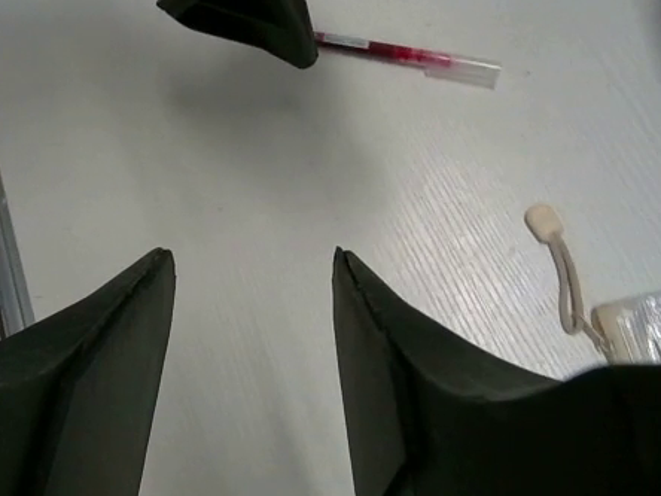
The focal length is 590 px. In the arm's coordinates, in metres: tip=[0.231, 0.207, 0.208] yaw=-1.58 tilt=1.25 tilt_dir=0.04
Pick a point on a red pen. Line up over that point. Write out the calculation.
Red pen: at (466, 70)
Going straight down, the gripper lands at: (318, 349)
Error right in the image ≈ 0.097 m
Error up in the image ≈ 0.168 m
Image right, in the arm's axes = (cos(yaw), sin(yaw)) = (cos(-1.58), sin(-1.58)) = (-0.009, -1.000)
Image up, in the arm's axes = (-sin(yaw), cos(yaw)) = (1.000, -0.009)
Move = error right · image right + error up · image up = 0.097 · (-0.009, -1.000) + 0.168 · (1.000, -0.009) = (0.167, -0.099) m
Target = tip + move = (0.231, 0.207) + (0.167, -0.099) = (0.398, 0.108) m
Distance to move = √(0.167² + (-0.099)²) = 0.194 m
Lined up before the move (within 0.02 m)? 0.194 ≥ 0.02, so no
